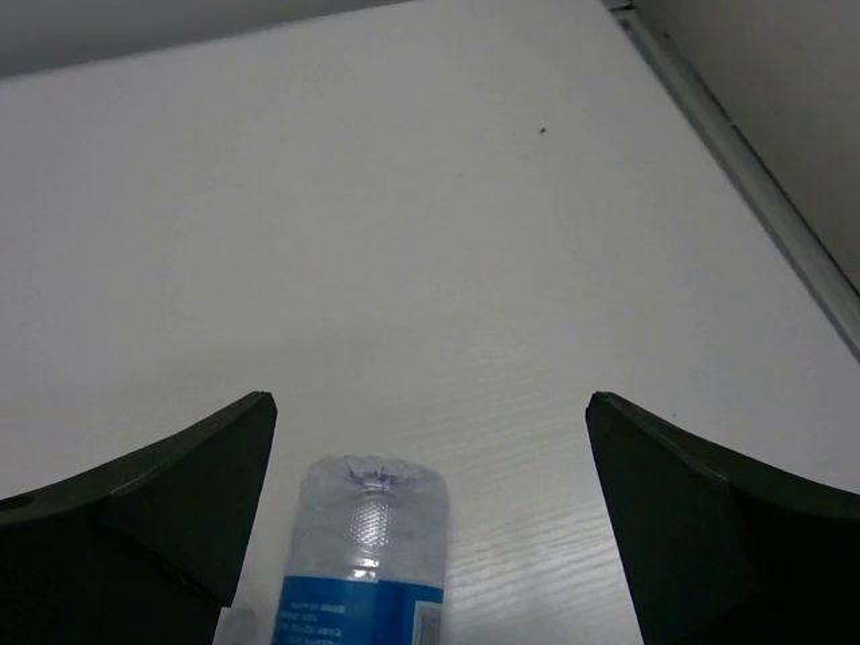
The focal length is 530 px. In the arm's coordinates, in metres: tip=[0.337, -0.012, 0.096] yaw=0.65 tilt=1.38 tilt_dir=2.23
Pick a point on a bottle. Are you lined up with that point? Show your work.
Bottle: at (368, 547)
Where the gripper would land if it went straight down: (445, 480)
Offset right in the picture ≈ -0.027 m
Offset up in the picture ≈ -0.029 m
Picture right, in the arm's axes = (cos(yaw), sin(yaw)) = (cos(0.65), sin(0.65)) = (0.796, 0.605)
Picture up, in the arm's axes = (-sin(yaw), cos(yaw)) = (-0.605, 0.796)
Move = offset right · picture right + offset up · picture up = -0.027 · (0.796, 0.605) + (-0.029) · (-0.605, 0.796) = (-0.004, -0.039) m
Goal = tip + move = (0.337, -0.012) + (-0.004, -0.039) = (0.333, -0.051) m
Length of the move = √((-0.004)² + (-0.039)²) = 0.039 m
Lined up (within 0.02 m)? 0.039 ≥ 0.02, so no
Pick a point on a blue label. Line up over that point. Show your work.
Blue label: at (320, 610)
Where the gripper would land if it went straight down: (445, 480)
Offset right in the picture ≈ -0.041 m
Offset up in the picture ≈ -0.049 m
Picture right, in the arm's axes = (cos(yaw), sin(yaw)) = (cos(0.65), sin(0.65)) = (0.796, 0.605)
Picture up, in the arm's axes = (-sin(yaw), cos(yaw)) = (-0.605, 0.796)
Move = offset right · picture right + offset up · picture up = -0.041 · (0.796, 0.605) + (-0.049) · (-0.605, 0.796) = (-0.003, -0.064) m
Goal = tip + move = (0.337, -0.012) + (-0.003, -0.064) = (0.334, -0.076) m
Length of the move = √((-0.003)² + (-0.064)²) = 0.064 m
Already lined up (within 0.02 m)? 0.064 ≥ 0.02, so no
